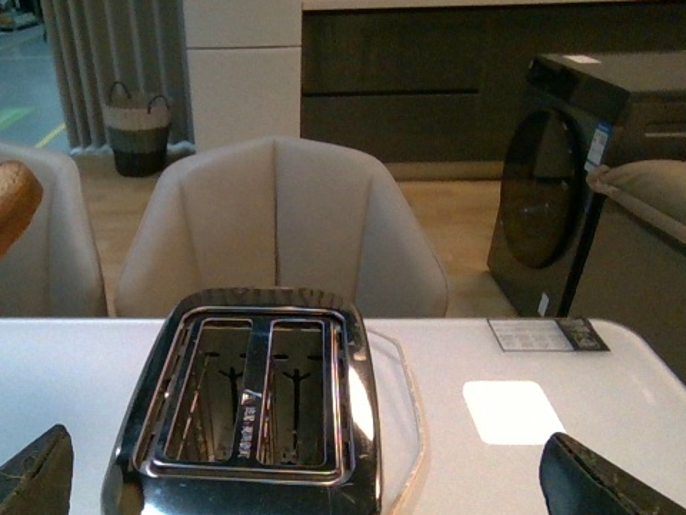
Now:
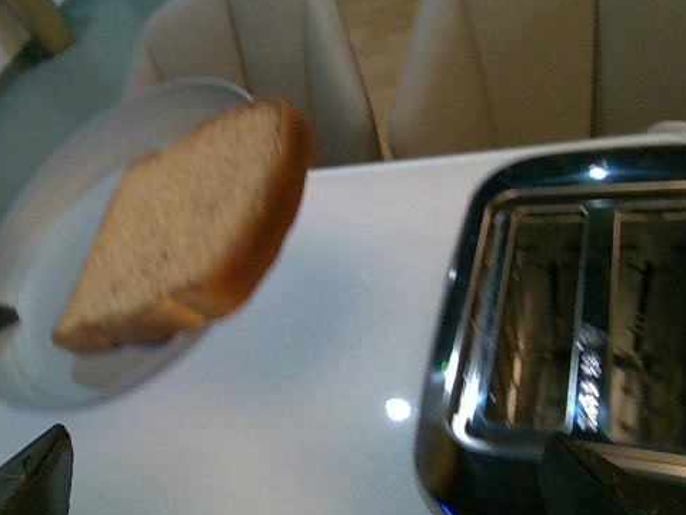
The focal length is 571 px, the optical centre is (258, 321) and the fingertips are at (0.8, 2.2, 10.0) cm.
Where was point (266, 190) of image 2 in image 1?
[1, 202]
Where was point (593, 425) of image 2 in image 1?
[247, 453]
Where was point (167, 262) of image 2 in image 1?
out of view
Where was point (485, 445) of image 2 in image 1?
[163, 476]
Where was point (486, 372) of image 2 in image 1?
[170, 425]
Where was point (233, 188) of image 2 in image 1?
out of view
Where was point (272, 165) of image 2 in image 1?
[8, 189]
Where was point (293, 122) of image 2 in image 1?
[30, 175]
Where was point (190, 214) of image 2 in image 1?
out of view
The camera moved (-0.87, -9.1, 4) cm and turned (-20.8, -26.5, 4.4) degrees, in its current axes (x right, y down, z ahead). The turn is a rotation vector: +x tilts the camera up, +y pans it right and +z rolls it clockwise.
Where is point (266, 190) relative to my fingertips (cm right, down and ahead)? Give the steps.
In image 1: (1, 202)
Lens distortion: small
Without the rotation = (1, 202) rotated by (20.8, 26.5, -4.4) degrees = (251, -9)
Disparity in y = -9 − 190 = -199 px
Pixels from centre = -9 − 321 = -330 px
Depth = (focal length × move down − pixels from centre × move ahead) ÷ disparity = (571 × (-9.1) − (-330) × 4) ÷ (-199) = (-5196.1 − (-1320)) ÷ (-199) = -3876.1 ÷ (-199) = 19.5 cm
Right of the camera = (x − centre x) × depth ÷ focal length = (266 − 258) × 19.5 ÷ 571 = 0.3 cm
Down from the camera = (y − centre y) × depth ÷ focal length = (190 − 321) × 19.5 ÷ 571 = -4.5 cm
From the fingertips = (right, down, depth) − fingertips = (0.3, -4.5, 19.5) − (0.8, 2.2, 10.0) = (-0.5, -6.7, 9.5) cm
Between the fingers? no
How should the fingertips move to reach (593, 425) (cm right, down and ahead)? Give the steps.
In image 1: (247, 453)
Lens distortion: small
Without the rotation = (247, 453) rotated by (20.8, 26.5, -4.4) degrees = (533, 231)
Disparity in y = 231 − 425 = -194 px
Pixels from centre = 231 − 321 = -90 px
Depth = (focal length × move down − pixels from centre × move ahead) ÷ disparity = (571 × (-9.1) − (-90) × 4) ÷ (-194) = (-5196.1 − (-360)) ÷ (-194) = -4836.1 ÷ (-194) = 24.9 cm
Right of the camera ≈ 14.8 cm
Down from the camera ≈ 4.6 cm
From the fingertips = (right, down, depth) − fingertips = (14.8, 4.6, 24.9) − (0.8, 2.2, 10.0) = (14.0, 2.4, 14.9) cm
Between the fingers? no
